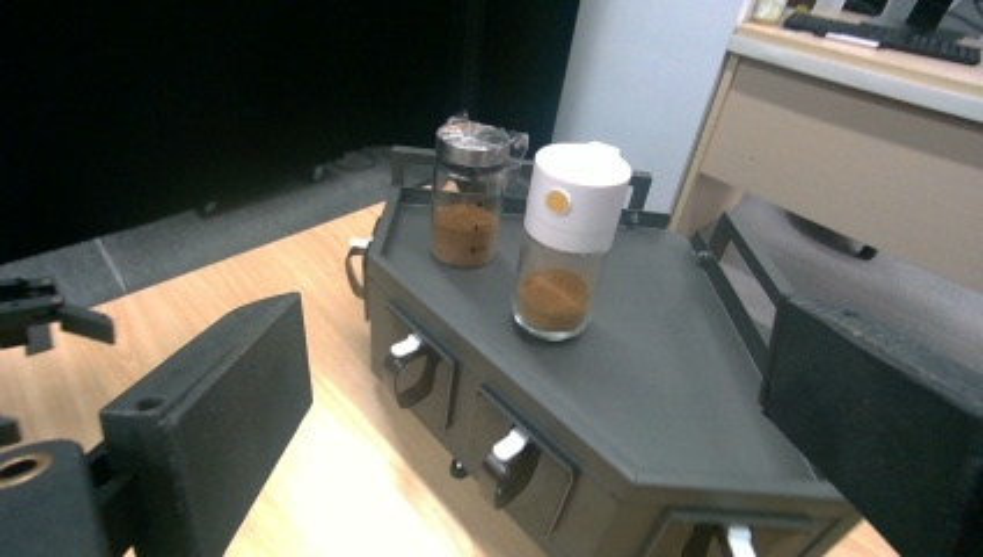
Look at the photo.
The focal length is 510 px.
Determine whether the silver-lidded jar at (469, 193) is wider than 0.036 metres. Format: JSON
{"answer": true}
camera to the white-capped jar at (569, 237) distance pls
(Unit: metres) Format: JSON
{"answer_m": 0.334}
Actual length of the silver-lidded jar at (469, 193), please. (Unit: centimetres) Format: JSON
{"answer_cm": 12.1}
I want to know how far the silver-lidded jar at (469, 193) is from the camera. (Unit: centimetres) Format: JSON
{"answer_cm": 41.3}
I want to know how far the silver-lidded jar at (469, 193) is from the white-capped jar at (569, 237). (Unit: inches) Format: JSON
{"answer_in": 4.5}
